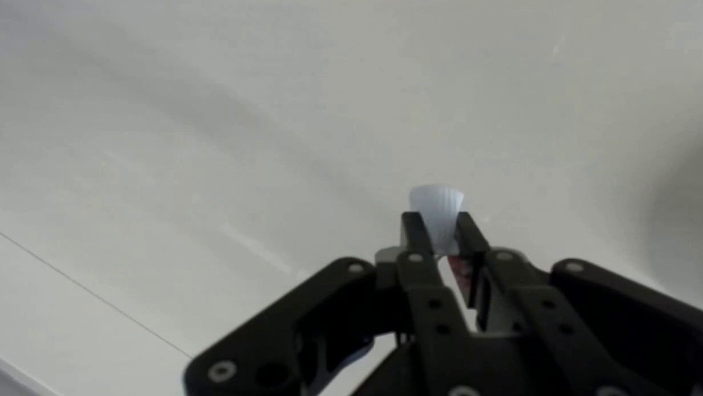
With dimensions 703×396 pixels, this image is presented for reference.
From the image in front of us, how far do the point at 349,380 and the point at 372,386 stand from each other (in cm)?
37.9

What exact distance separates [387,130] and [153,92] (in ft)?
0.66

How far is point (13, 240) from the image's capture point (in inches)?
19.83

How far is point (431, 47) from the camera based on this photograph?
272mm

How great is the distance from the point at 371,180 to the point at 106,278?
351 mm

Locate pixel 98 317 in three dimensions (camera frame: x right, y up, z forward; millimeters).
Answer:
(-313, -149, 523)

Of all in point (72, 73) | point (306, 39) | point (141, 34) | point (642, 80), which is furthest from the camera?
point (72, 73)

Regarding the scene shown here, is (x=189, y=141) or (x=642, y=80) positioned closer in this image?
(x=642, y=80)

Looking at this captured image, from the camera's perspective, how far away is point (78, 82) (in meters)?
0.38

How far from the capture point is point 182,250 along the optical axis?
1.395 feet

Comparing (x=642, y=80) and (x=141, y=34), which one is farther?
(x=141, y=34)

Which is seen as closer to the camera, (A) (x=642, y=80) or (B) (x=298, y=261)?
(A) (x=642, y=80)

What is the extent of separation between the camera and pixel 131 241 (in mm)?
443

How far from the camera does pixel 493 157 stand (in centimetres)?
28.9

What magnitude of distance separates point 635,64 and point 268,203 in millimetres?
281

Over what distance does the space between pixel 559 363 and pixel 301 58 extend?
0.27 meters

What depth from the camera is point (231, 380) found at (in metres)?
0.08

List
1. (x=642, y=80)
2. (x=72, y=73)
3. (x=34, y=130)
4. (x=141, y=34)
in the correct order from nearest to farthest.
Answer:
(x=642, y=80), (x=141, y=34), (x=72, y=73), (x=34, y=130)

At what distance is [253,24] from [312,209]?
0.490ft

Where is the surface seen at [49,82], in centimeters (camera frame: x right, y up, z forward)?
(-27.4, 10.5, 38.6)

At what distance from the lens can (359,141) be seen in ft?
1.03

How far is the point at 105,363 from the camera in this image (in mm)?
565

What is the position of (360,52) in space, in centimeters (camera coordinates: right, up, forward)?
(0.6, 10.0, 28.7)
